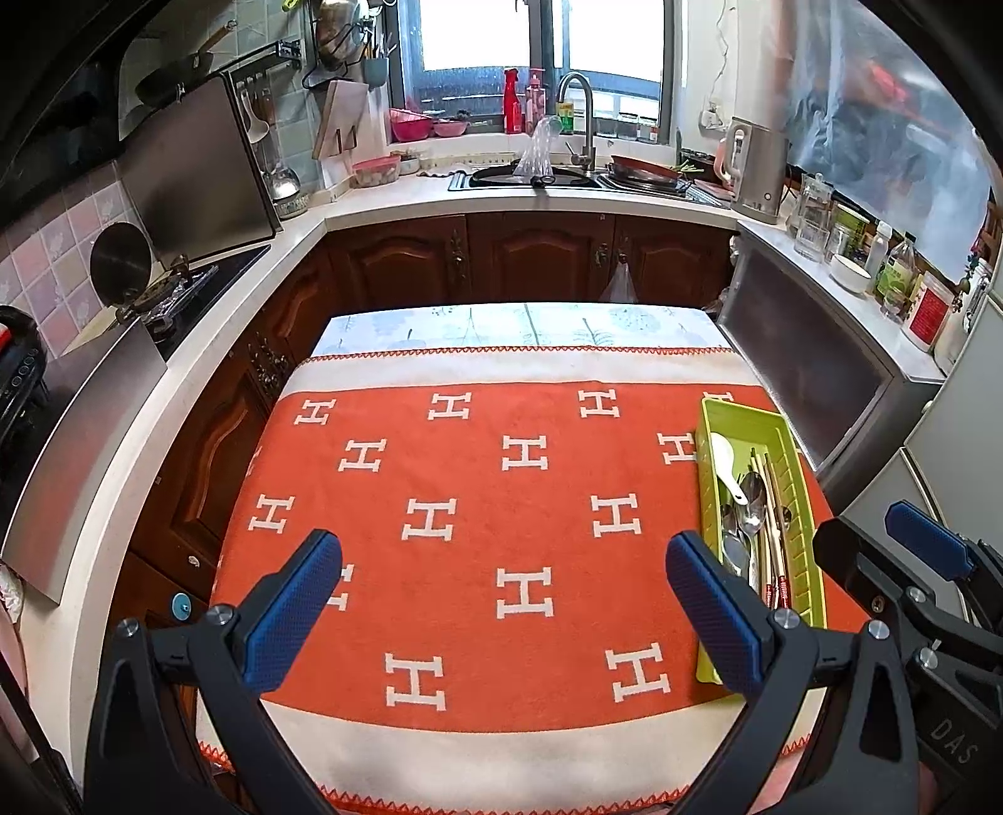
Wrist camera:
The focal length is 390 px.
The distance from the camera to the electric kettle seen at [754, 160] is 69 cm.
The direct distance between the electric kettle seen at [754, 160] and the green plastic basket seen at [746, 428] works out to 88 cm.
